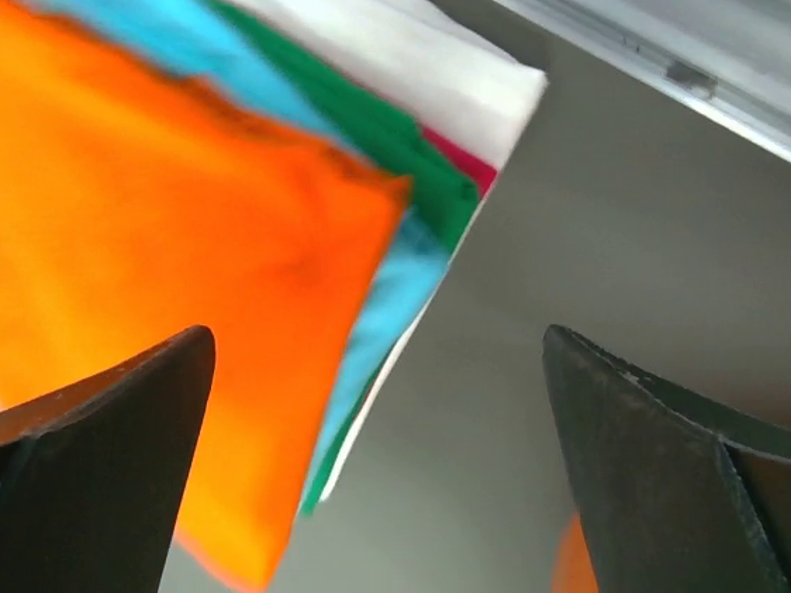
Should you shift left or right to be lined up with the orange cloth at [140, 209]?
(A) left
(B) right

A

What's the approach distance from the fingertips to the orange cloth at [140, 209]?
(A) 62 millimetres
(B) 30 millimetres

A

